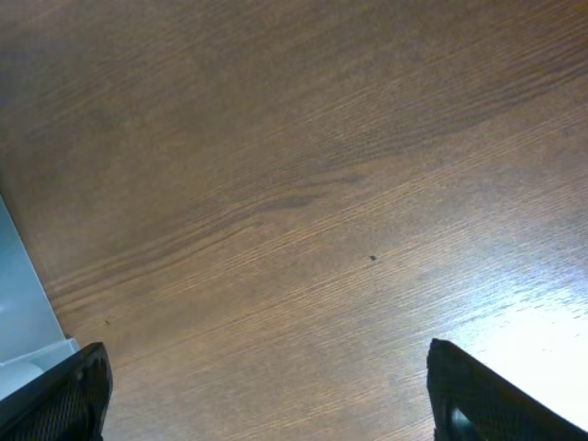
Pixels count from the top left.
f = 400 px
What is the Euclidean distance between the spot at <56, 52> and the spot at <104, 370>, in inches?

~15.4in

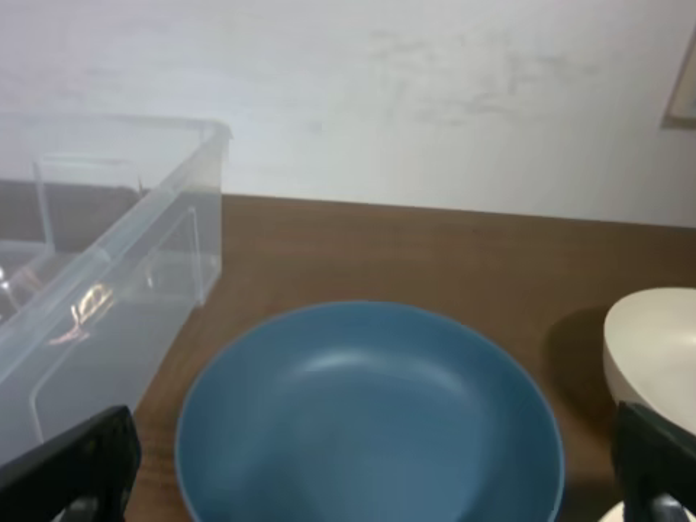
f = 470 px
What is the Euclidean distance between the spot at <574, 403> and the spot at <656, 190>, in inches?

~15.8in

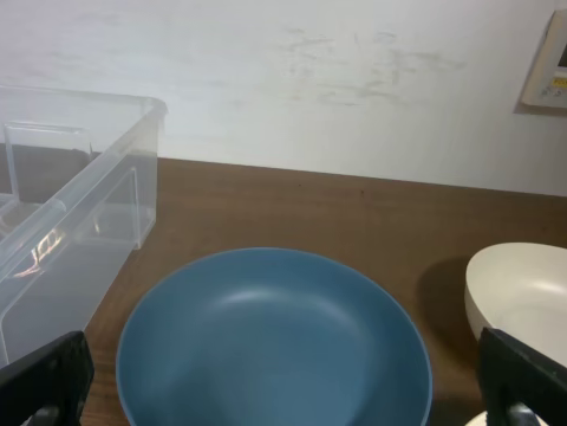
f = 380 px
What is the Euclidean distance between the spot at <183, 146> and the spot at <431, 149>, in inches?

~15.6in

